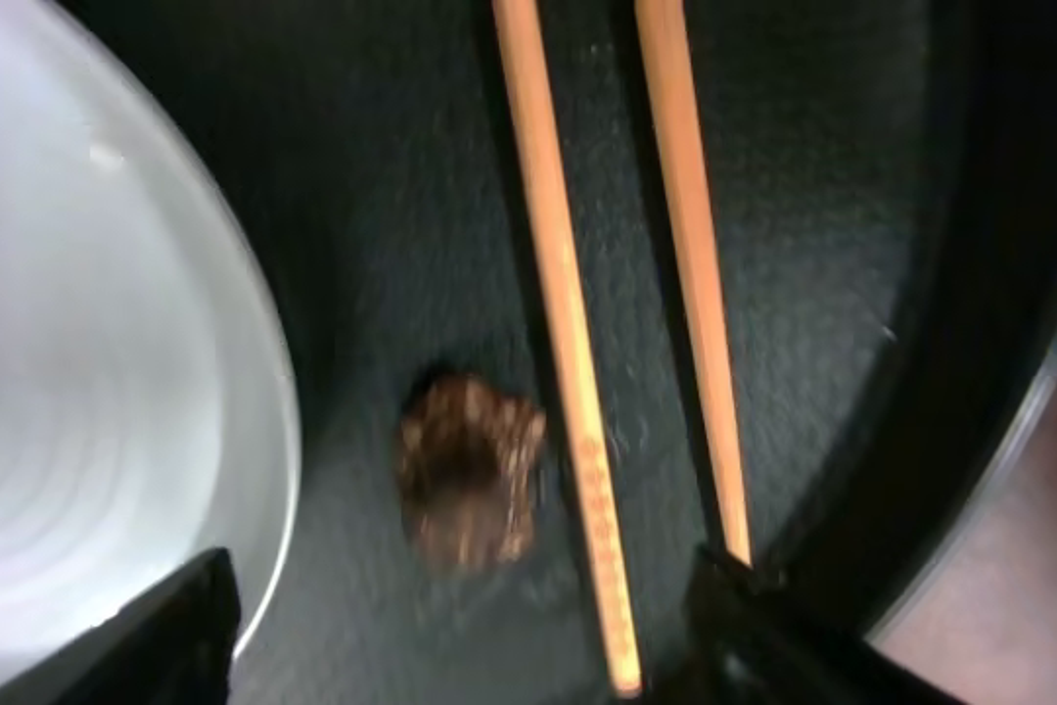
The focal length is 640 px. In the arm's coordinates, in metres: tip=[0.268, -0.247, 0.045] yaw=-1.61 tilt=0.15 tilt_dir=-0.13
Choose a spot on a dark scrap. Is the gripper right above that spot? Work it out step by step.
Dark scrap: pixel (470, 474)
Spot straight below the gripper: (460, 447)
Error right in the image ≈ 0.002 m
Error up in the image ≈ -0.006 m
Image right, in the arm's axes = (cos(yaw), sin(yaw)) = (cos(-1.61), sin(-1.61)) = (-0.039, -0.999)
Image up, in the arm's axes = (-sin(yaw), cos(yaw)) = (0.999, -0.039)
Move = error right * image right + error up * image up = 0.002 * (-0.039, -0.999) + (-0.006) * (0.999, -0.039) = (-0.006, -0.002) m
Goal = tip + move = (0.268, -0.247) + (-0.006, -0.002) = (0.262, -0.249) m
Length of the move = sqrt((-0.006)^2 + (-0.002)^2) = 0.006 m
Lined up (within 0.02 m)? 0.006 < 0.02, so yes
